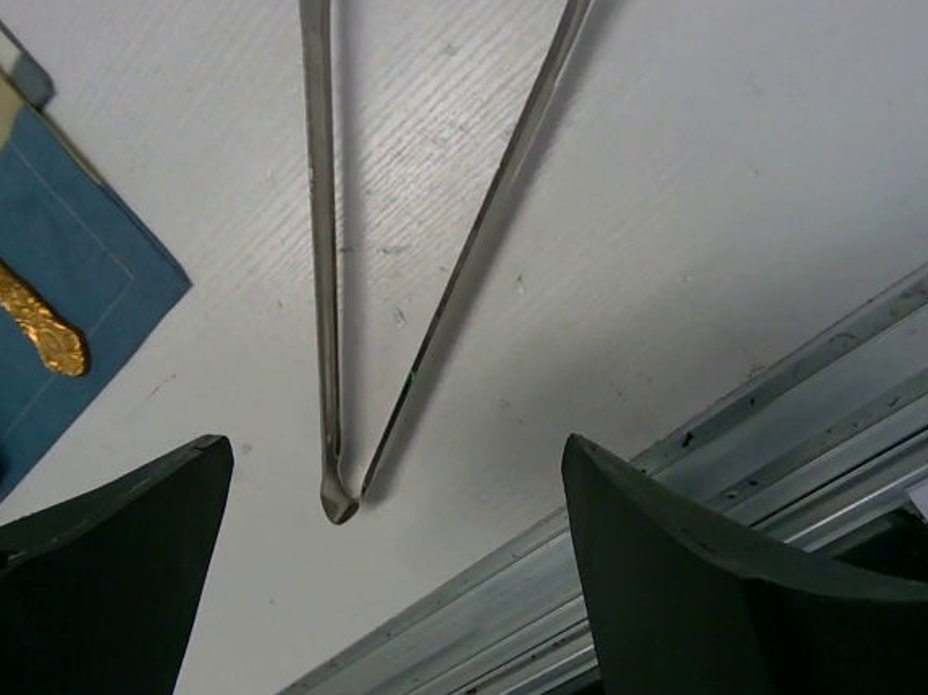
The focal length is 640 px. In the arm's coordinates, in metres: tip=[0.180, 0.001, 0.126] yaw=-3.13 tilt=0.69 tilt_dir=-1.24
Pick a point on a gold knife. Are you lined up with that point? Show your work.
Gold knife: at (60, 345)
Where the gripper would land if lowered vertically: (480, 358)
Error right in the picture ≈ -0.204 m
Error up in the picture ≈ -0.003 m
Picture right, in the arm's axes = (cos(yaw), sin(yaw)) = (cos(-3.13), sin(-3.13)) = (-1.000, -0.012)
Picture up, in the arm's axes = (-sin(yaw), cos(yaw)) = (0.012, -1.000)
Move = error right · picture right + error up · picture up = -0.204 · (-1.000, -0.012) + (-0.003) · (0.012, -1.000) = (0.204, 0.005) m
New position = tip + move = (0.180, 0.001) + (0.204, 0.005) = (0.384, 0.006) m
Length of the move = √(0.204² + 0.005²) = 0.204 m
Lined up (within 0.02 m)? 0.204 ≥ 0.02, so no
